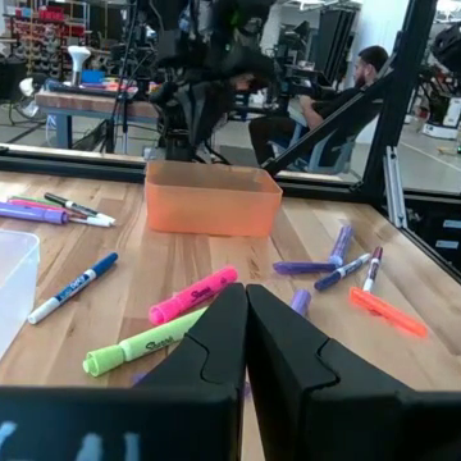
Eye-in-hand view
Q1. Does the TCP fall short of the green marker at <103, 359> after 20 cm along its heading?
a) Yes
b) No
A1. b

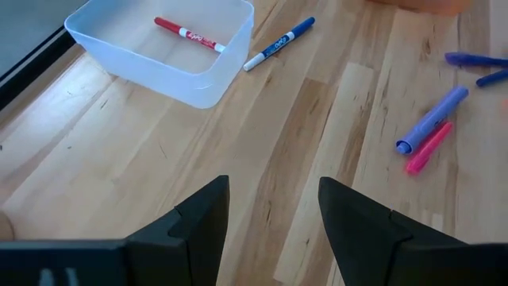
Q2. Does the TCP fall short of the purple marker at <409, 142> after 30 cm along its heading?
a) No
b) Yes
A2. a

